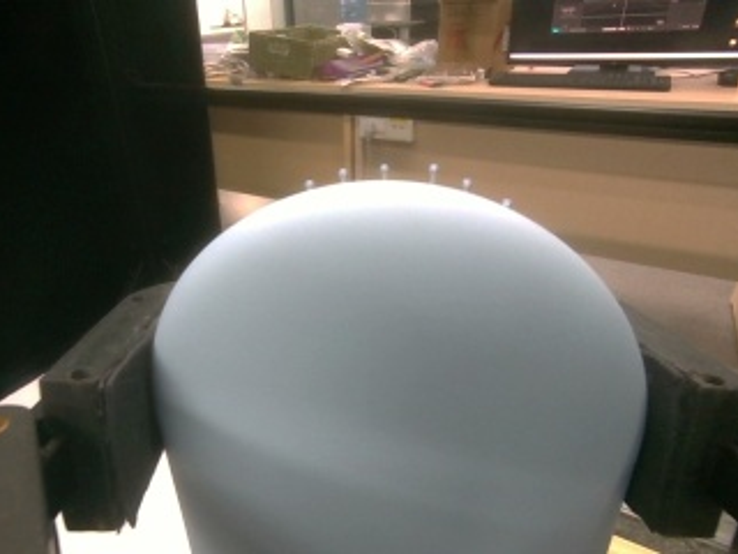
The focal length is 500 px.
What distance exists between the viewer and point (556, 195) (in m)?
1.456

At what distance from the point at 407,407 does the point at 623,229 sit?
4.972ft

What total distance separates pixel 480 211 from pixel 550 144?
145.5 cm

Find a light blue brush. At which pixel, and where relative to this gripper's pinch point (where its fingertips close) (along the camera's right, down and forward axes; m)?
(397,382), offset (0.006, 0.005, -0.045)

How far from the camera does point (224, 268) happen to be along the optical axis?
0.243ft

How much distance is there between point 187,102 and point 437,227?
124.8 cm

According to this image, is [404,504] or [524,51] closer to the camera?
[404,504]

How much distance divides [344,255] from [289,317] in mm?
12

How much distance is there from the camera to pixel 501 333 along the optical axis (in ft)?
0.226

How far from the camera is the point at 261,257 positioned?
72 millimetres

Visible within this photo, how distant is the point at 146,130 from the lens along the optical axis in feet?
4.045

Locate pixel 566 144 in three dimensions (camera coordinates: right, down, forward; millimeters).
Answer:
(520, -353, 1390)

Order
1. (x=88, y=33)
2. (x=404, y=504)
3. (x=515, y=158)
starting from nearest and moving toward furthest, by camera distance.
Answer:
(x=404, y=504) → (x=88, y=33) → (x=515, y=158)

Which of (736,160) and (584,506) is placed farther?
(736,160)

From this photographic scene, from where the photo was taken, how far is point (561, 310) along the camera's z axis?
0.072 meters

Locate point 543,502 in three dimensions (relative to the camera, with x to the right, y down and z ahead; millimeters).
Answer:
(23, 30, 70)

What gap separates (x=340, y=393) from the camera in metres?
0.067

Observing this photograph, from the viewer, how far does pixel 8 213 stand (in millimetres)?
1040
